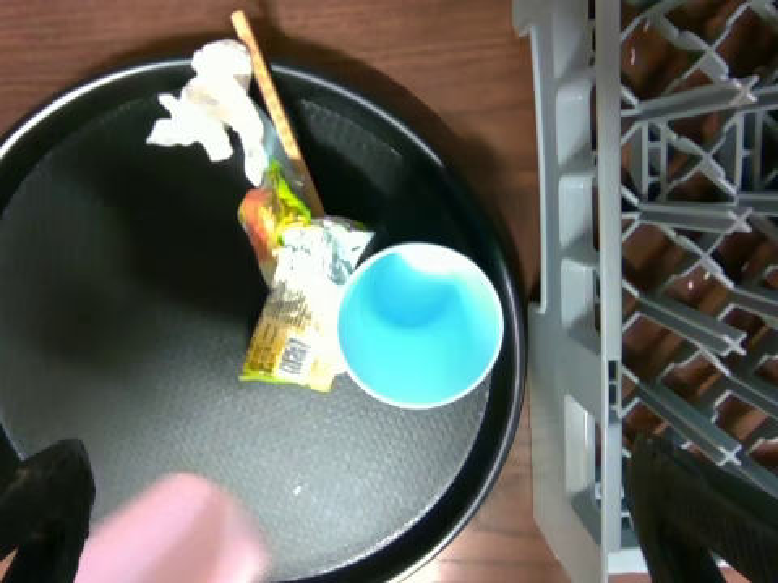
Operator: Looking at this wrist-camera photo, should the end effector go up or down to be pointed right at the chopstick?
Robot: up
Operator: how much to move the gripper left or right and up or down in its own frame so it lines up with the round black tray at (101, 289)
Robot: 16.3 cm left / 6.5 cm down
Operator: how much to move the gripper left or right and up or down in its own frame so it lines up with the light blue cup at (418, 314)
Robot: 3.4 cm right / 7.2 cm down
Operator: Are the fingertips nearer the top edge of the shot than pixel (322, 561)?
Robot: yes
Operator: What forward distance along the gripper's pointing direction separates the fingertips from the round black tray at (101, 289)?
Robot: approx. 22.6 cm
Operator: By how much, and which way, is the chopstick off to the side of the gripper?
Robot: 5.4 cm left
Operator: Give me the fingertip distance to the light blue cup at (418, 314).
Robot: approx. 22.0 cm
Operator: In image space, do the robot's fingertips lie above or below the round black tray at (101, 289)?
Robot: below
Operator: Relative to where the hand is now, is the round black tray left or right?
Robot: left
